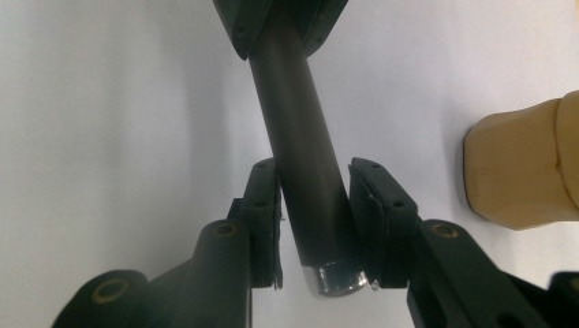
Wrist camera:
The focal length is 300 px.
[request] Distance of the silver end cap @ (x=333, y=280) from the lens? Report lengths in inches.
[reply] Depth: 3.1 in.
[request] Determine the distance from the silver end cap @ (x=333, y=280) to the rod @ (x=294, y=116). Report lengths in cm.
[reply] I get 4.5 cm.
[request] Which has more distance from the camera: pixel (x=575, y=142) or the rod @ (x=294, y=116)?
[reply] Pixel (x=575, y=142) is the more distant one.
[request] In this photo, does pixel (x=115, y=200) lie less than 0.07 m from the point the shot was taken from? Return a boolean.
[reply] false
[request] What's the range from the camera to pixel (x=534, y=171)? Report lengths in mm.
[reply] Around 172 mm.
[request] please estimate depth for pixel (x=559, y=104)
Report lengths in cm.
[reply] I'd estimate 17.1 cm.
